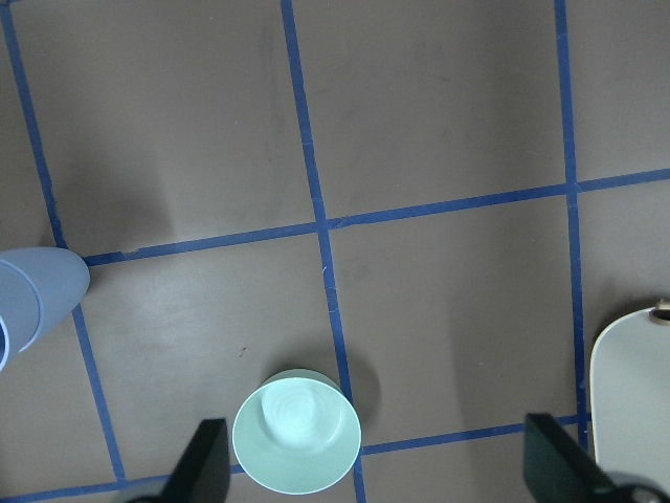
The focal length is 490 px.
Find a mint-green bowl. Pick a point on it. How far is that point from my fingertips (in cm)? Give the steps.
Where the fingertips would meet: pixel (373, 428), depth ~ 16.0 cm
Mint-green bowl: pixel (296, 429), depth ~ 49.5 cm
Ahead = object depth - fingertip depth = 49.5 - 16.0 = 33.5 cm
Right of the fingertips ~ -5.2 cm
Down from the fingertips ~ 12.1 cm
Straight-line distance = sqrt(ahead**2 + right**2 + down**2) = sqrt(33.5**2 + (-5.2)**2 + 12.1**2) = 36.0 cm
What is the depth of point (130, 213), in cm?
45.1
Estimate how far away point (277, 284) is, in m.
0.467
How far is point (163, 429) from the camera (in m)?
0.491
